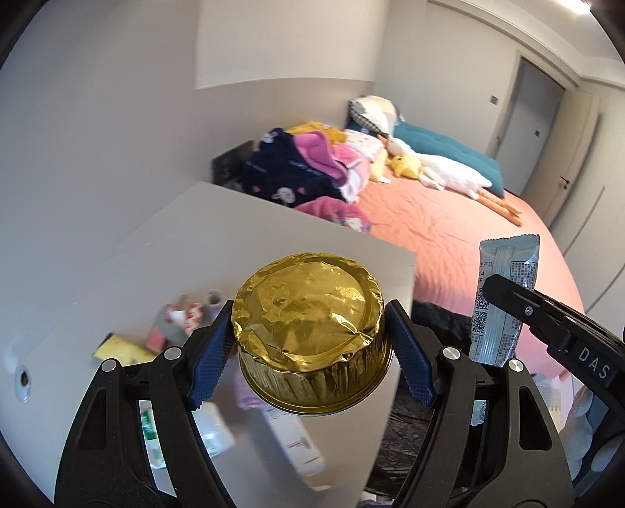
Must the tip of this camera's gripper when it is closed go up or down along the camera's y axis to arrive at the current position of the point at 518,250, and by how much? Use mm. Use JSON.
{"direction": "up", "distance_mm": 33}

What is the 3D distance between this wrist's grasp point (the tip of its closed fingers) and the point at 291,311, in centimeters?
3.8

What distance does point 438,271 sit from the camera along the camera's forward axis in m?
0.824

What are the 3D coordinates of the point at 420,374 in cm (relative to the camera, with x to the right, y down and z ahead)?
(3.7, 4.4, 6.9)

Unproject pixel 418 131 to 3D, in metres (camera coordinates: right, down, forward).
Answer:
(0.877, -0.978, 1.702)

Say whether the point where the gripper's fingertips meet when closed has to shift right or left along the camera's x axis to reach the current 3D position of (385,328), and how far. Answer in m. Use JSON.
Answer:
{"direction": "right", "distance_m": 0.033}

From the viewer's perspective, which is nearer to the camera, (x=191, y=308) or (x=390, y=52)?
(x=191, y=308)

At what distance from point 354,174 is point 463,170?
3.220 feet

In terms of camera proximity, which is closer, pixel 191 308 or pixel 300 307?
pixel 300 307

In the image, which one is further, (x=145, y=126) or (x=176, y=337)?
(x=145, y=126)

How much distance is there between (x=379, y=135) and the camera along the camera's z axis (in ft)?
5.201

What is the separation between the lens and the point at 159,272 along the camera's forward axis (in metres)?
0.315

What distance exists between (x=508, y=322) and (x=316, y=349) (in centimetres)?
13.0

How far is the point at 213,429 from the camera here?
0.158m

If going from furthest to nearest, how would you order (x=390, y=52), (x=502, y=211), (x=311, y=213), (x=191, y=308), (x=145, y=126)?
(x=390, y=52) > (x=502, y=211) > (x=311, y=213) > (x=145, y=126) > (x=191, y=308)

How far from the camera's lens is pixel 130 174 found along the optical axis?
318mm

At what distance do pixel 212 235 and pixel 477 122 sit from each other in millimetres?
3033

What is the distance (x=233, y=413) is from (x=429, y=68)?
3.103 m

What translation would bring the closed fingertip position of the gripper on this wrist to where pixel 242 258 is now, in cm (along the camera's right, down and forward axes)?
(-11.1, -1.9, 23.3)

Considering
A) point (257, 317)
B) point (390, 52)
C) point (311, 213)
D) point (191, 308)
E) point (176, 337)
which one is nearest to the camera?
point (257, 317)

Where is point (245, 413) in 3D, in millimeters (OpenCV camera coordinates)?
(-72, 176, 203)

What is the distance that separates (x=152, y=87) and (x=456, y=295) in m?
1.071

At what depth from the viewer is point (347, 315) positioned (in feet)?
0.306

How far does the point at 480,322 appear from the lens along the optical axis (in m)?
0.132

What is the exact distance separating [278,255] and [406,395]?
464 millimetres

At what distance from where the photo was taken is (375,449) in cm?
18.5

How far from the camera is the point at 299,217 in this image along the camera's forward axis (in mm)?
455
